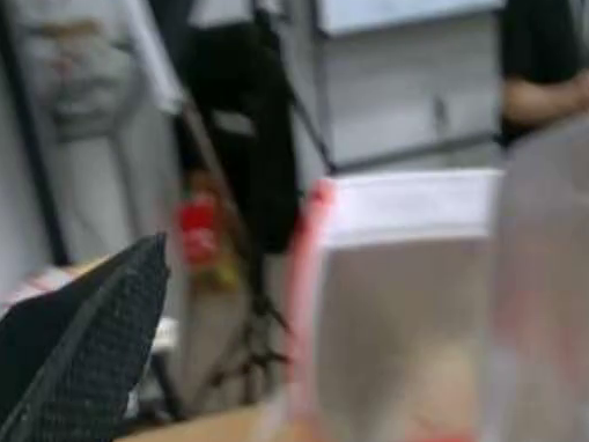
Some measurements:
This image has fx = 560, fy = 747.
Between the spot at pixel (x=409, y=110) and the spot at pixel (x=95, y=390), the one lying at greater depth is the spot at pixel (x=409, y=110).
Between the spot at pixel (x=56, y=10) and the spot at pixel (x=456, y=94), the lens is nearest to the spot at pixel (x=56, y=10).
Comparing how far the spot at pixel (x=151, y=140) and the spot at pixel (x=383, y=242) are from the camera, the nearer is the spot at pixel (x=383, y=242).
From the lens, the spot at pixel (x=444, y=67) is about 2.5 m away.
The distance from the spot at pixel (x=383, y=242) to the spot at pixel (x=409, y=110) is 2.3 m.
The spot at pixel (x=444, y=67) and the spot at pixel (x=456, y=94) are 0.1 m apart.
